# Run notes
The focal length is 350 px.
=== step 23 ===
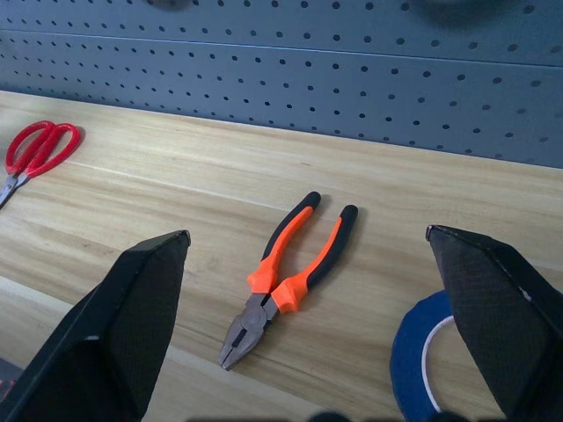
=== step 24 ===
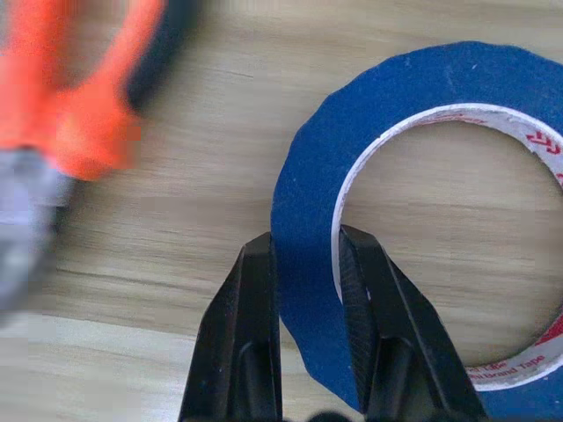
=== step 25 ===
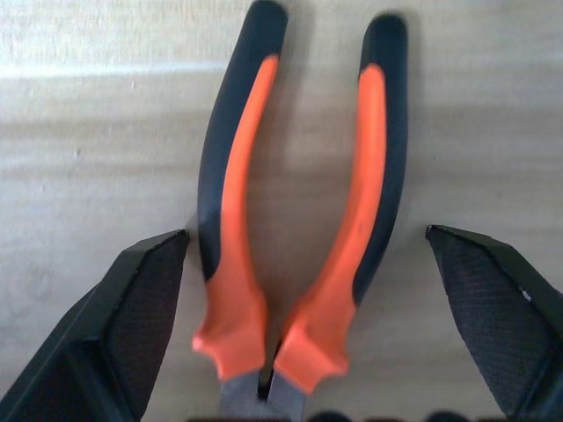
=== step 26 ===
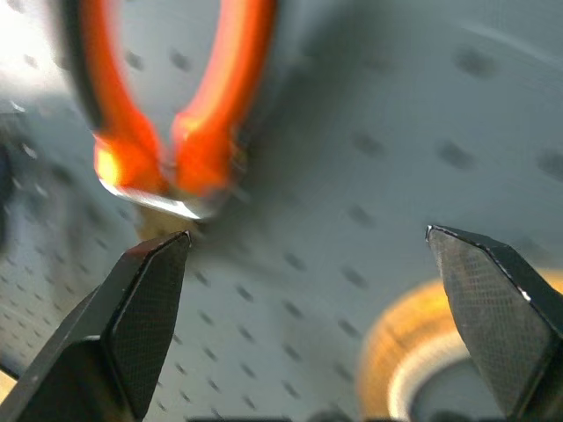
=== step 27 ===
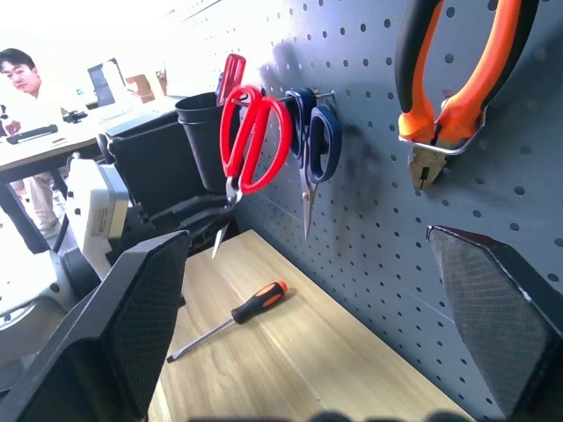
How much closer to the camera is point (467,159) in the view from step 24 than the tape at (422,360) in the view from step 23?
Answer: 9.7 cm
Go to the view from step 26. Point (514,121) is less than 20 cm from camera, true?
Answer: Yes
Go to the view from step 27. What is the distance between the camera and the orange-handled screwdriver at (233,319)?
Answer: 46.3 cm
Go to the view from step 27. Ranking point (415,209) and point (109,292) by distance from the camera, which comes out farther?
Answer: Point (415,209)
